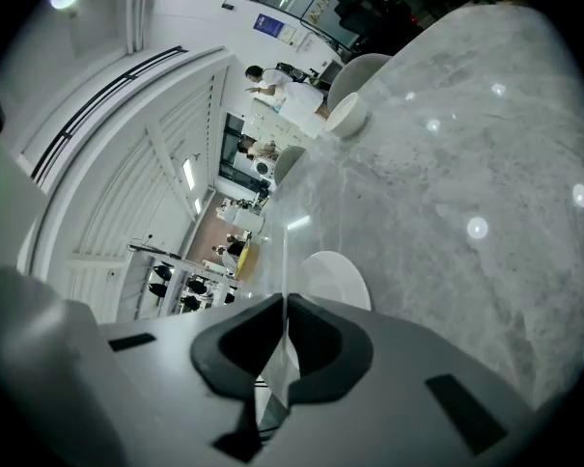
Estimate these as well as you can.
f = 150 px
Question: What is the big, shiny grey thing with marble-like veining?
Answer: A tabletop

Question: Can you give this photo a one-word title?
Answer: Tabletop

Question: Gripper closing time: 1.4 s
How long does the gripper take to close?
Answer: The gripper takes 1.4 s to close.

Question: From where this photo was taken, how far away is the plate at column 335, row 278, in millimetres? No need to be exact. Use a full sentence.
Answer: In camera coordinates, the plate at column 335, row 278 has a depth of 169 mm.

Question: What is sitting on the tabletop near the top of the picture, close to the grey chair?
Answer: A white bowl

